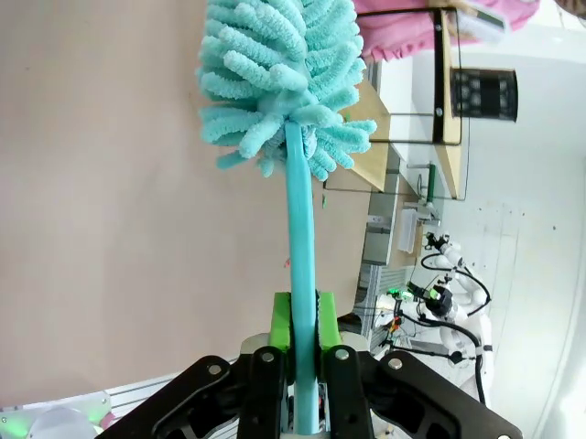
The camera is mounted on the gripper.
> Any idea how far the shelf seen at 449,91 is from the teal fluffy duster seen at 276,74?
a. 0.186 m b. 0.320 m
b. 0.320 m
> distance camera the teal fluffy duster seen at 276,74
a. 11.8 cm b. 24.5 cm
a. 11.8 cm
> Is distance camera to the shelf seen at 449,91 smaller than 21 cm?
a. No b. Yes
a. No
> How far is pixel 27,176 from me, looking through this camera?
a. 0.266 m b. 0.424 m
a. 0.266 m
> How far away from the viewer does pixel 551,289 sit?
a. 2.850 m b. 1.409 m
a. 2.850 m
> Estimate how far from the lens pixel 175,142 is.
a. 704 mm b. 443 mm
b. 443 mm
